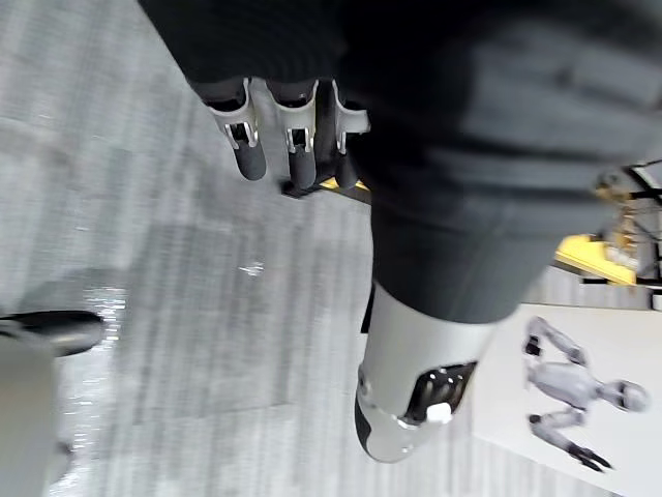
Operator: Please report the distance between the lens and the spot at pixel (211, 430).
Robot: 59.0cm
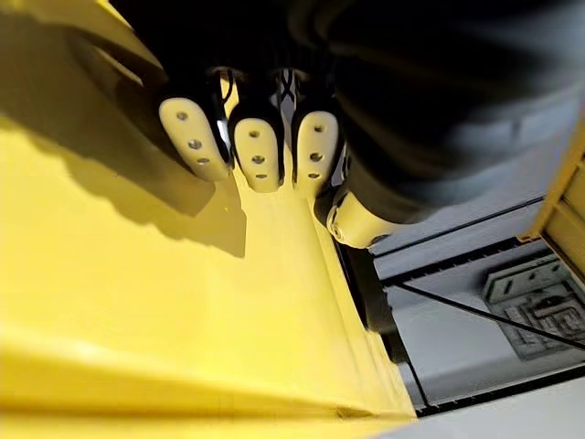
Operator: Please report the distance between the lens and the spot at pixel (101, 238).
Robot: 7.4cm
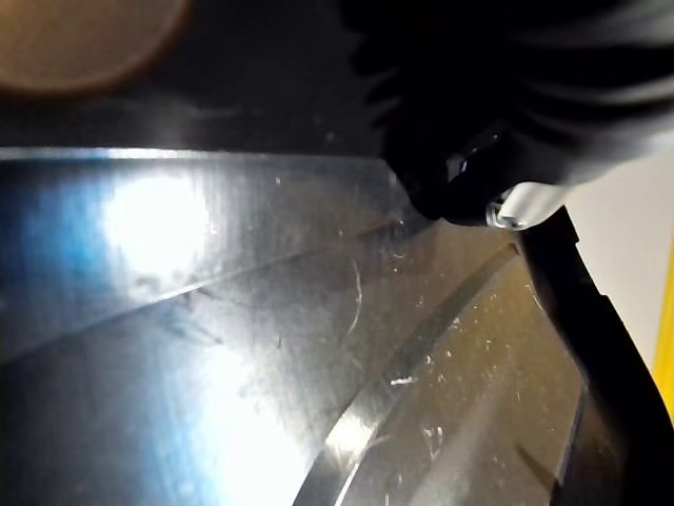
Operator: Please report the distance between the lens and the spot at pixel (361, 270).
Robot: 9.4cm
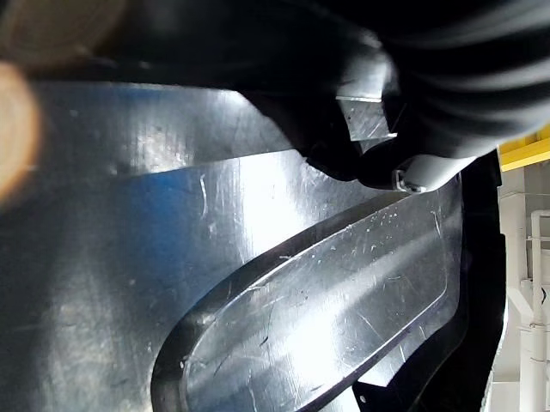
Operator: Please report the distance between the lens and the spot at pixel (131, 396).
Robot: 6.4cm
